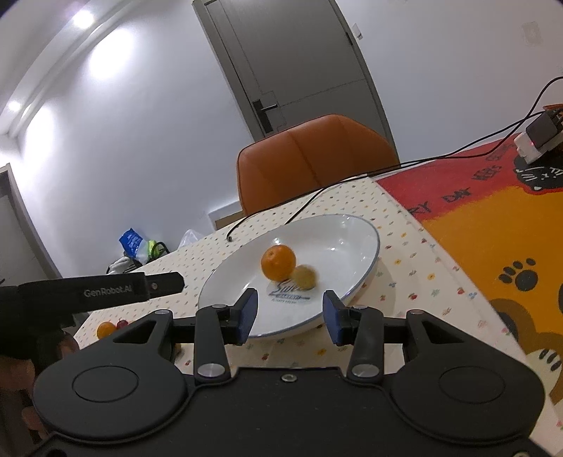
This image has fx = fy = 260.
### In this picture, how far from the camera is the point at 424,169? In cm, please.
45.5 centimetres or so.

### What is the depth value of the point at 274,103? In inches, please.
Roughly 61.6 inches from the viewpoint.

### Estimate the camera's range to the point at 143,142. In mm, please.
Roughly 1645 millimetres.

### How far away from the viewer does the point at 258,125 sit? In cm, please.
Its depth is about 162.0 centimetres.

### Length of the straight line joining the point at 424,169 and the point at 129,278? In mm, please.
Estimated: 505 millimetres.

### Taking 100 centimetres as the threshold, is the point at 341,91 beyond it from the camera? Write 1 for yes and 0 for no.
1

